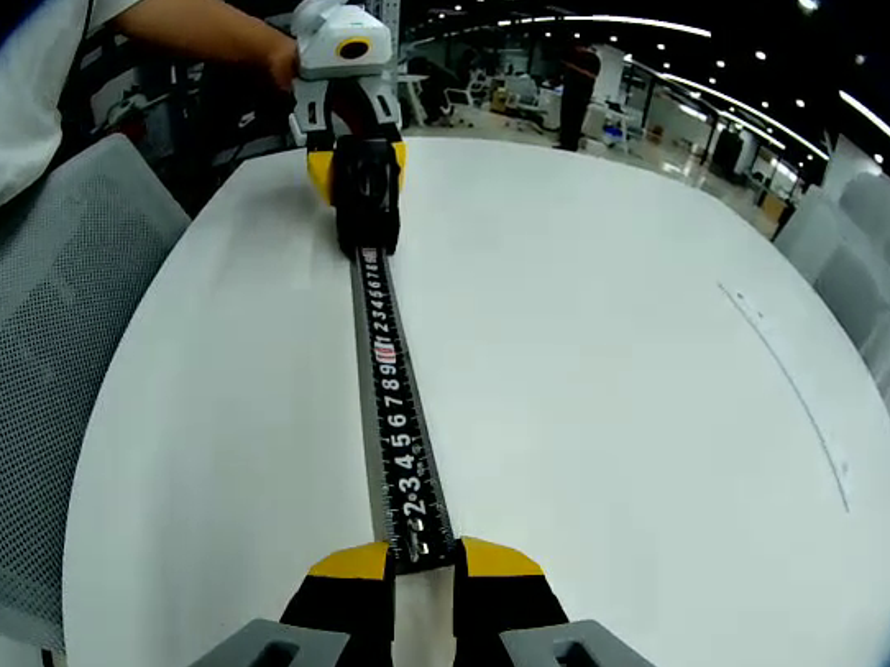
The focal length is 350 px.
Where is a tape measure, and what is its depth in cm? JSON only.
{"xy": [401, 467], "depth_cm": 13.9}
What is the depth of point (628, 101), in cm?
354.3
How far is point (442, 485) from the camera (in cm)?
14.1
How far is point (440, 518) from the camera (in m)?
0.126
